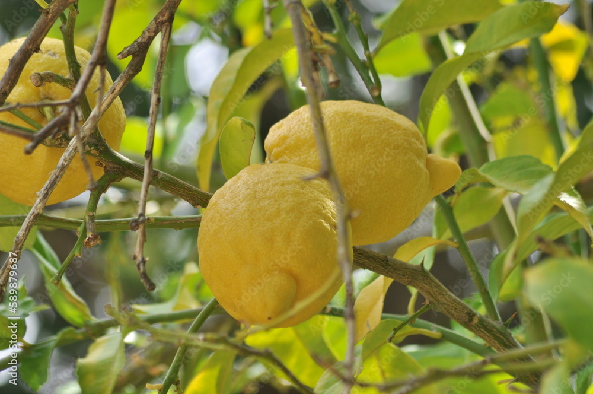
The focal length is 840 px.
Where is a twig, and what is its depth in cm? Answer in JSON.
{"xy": [443, 301], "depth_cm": 41.3}
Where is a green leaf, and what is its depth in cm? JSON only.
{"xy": [235, 92], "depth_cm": 47.9}
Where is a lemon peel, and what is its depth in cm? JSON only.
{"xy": [367, 162], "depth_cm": 38.5}
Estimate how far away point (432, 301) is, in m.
0.42
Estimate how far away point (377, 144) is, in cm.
39.1
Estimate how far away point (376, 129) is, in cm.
39.6
